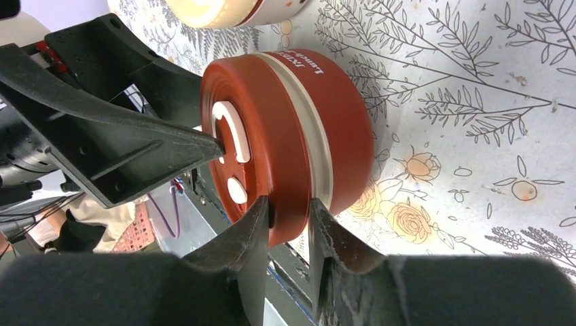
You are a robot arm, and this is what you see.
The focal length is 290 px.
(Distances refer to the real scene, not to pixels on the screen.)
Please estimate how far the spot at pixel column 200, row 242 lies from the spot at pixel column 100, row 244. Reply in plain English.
About 44.6 centimetres.
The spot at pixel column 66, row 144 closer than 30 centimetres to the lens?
Yes.
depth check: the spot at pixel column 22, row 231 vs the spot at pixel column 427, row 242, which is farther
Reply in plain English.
The spot at pixel column 22, row 231.
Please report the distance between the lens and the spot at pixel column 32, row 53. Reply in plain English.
Depth: 17.9 centimetres.
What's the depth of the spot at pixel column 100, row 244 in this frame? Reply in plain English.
The camera is 80.1 centimetres from the spot at pixel column 100, row 244.
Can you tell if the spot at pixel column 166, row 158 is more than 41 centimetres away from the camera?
No.
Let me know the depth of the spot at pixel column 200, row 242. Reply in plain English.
Its depth is about 54.4 centimetres.
